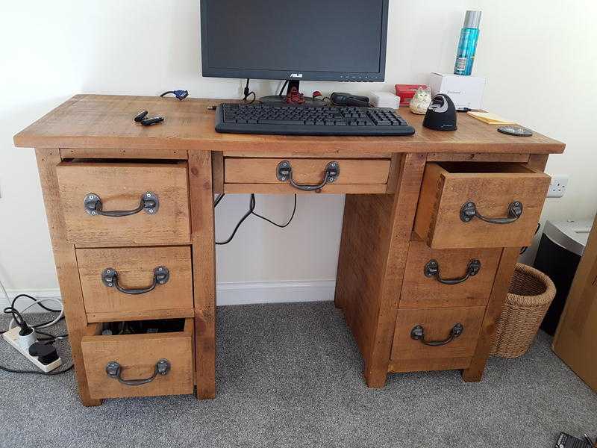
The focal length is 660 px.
Tip to tip, the wicker basket at <522, 311> measures about 0.26 metres.
Of the two objects, the black keyboard at <310, 121> and the white cardboard box at <459, 89>, the larger is the black keyboard.
The real-world width of the aerosol spray can at <467, 43> is close to 0.05 metres.
In terms of distance to the camera, between the aerosol spray can at <467, 43> and the black keyboard at <310, 121> the larger belongs to the aerosol spray can.
Relative to the camera, the wicker basket at <522, 311> sits at a depth of 1.81 metres.
The real-world length of the aerosol spray can at <467, 43> comes to approximately 0.17 metres.
In the real scene, the monitor stand at <292, 95> and the aerosol spray can at <467, 43> are separated by 0.50 metres, point to point.
